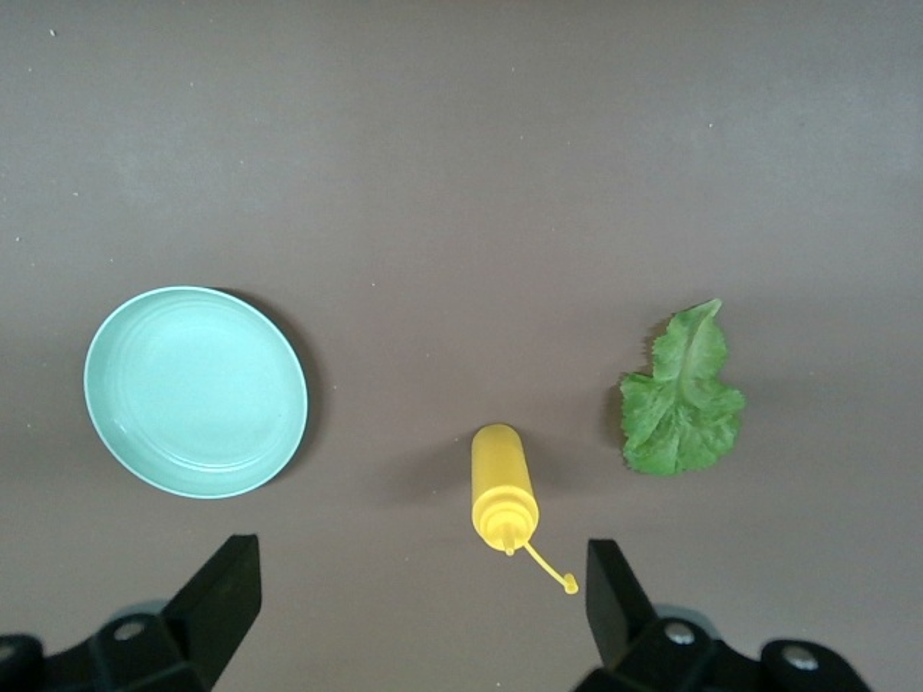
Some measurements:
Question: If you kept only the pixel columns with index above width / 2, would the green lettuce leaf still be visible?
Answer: yes

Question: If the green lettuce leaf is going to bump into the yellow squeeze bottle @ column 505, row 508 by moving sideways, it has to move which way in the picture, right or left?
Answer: left

